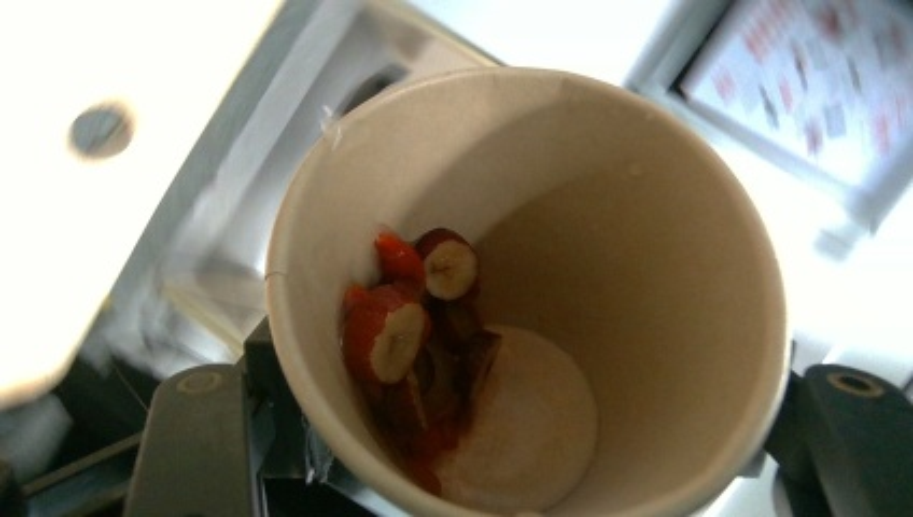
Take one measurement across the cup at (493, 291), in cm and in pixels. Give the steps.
True span ≈ 7.8 cm
Edges: (268, 291), (782, 291)
Span in pixels = 782 - 268 = 514 px
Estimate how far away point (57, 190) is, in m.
0.325
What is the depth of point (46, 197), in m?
0.320
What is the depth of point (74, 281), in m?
0.381
